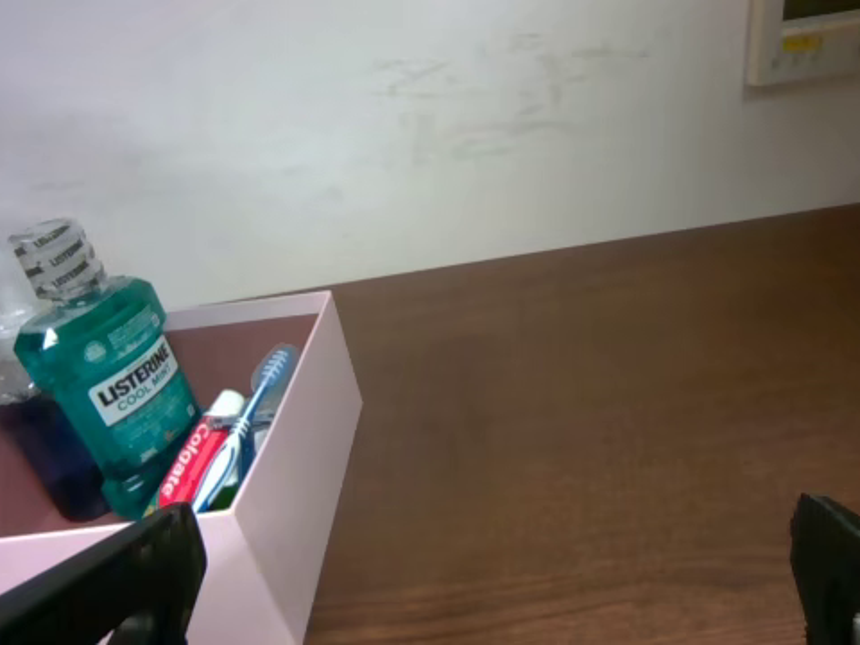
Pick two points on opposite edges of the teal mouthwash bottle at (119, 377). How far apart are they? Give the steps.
True size ≈ 14.7 cm
Edges: (27, 230), (171, 460)
Size in the image = √((171 − 27)² + (460 − 230)²) = 271 px
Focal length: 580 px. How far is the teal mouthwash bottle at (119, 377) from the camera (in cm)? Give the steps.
Distance from the camera = focal length × true size ÷ size in the image = 580 × 14.7 ÷ 271 = 31.5 cm
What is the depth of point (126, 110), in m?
0.535
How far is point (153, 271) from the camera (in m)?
0.612
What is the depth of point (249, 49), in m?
0.520
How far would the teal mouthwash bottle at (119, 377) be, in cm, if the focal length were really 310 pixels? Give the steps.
Distance from the camera = focal length × true size ÷ size in the image = 310 × 14.7 ÷ 271 = 16.8 cm
